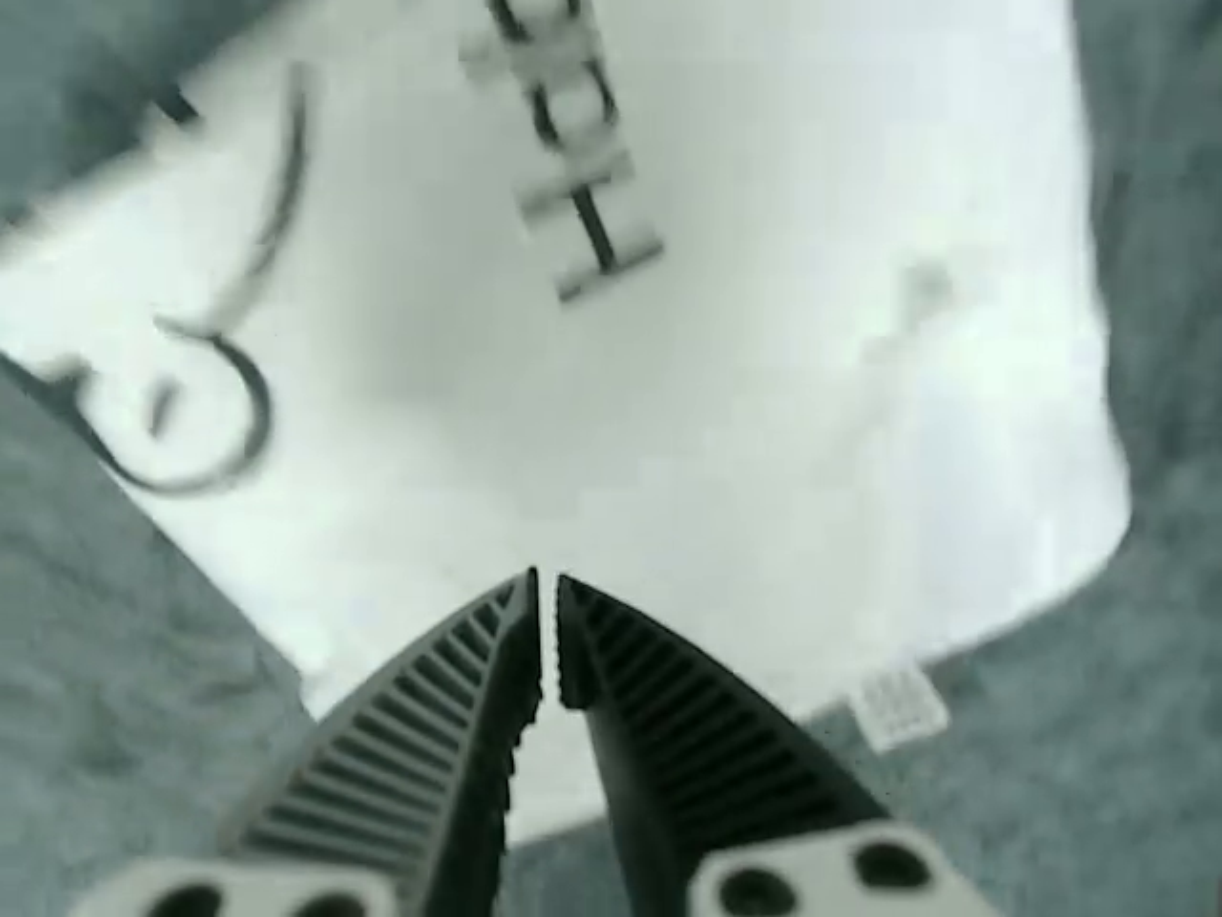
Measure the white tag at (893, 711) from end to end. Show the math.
Physical span ≈ 1.9 cm
Edge pixels: (862, 727), (936, 690)
Span in pixels = sqrt((936 - 862)^2 + (727 - 690)^2) = 83 px
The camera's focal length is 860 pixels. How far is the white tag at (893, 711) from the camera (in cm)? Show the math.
Depth = focal length * physical span / span in pixels = 860 * 1.9 / 83 = 19.7 cm
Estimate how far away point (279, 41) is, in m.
0.16
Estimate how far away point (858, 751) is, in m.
0.20
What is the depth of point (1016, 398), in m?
0.17
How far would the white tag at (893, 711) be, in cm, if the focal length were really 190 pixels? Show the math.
Depth = focal length * physical span / span in pixels = 190 * 1.9 / 83 = 4.3 cm
